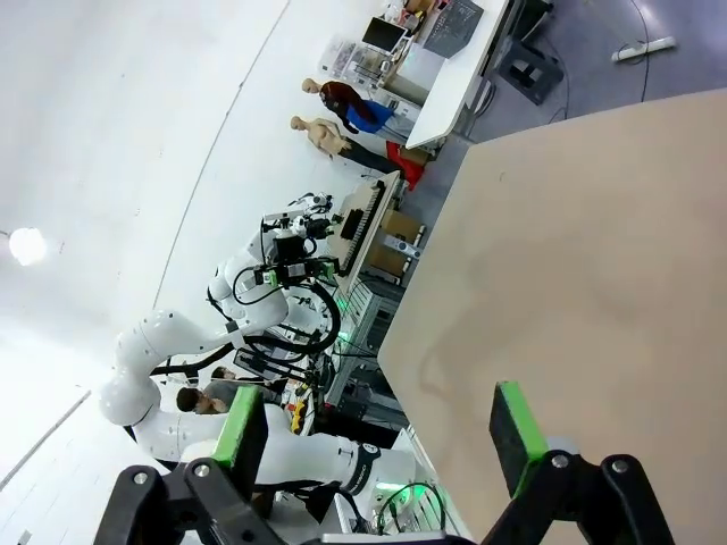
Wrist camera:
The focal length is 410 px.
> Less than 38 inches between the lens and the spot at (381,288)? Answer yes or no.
No
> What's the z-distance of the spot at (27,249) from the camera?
289 centimetres
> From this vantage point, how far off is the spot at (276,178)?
480 centimetres
